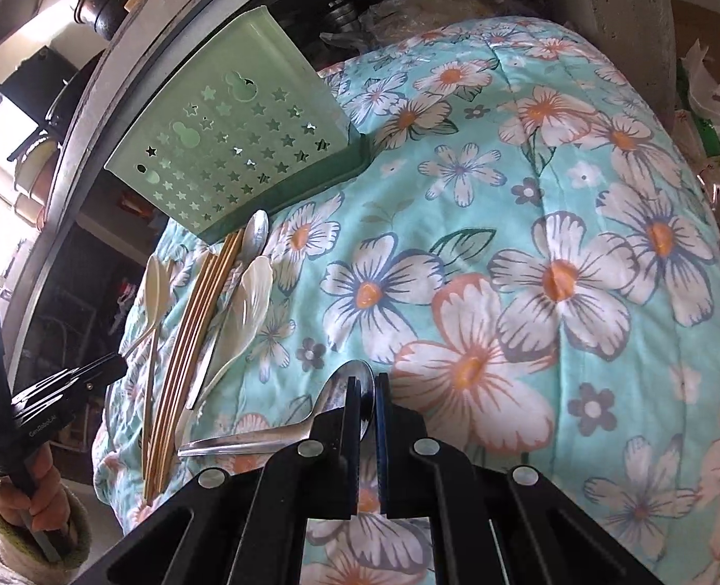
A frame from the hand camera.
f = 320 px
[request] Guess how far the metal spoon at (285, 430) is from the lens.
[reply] approximately 5.9 inches
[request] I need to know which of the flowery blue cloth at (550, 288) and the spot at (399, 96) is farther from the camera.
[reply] the spot at (399, 96)
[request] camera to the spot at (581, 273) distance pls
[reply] approximately 4.1 inches
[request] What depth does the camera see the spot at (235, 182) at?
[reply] approximately 9.2 inches
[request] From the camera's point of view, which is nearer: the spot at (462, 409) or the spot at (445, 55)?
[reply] the spot at (462, 409)
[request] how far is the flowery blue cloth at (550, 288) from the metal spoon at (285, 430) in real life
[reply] approximately 5.5 inches
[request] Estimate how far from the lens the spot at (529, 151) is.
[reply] approximately 5.4 inches
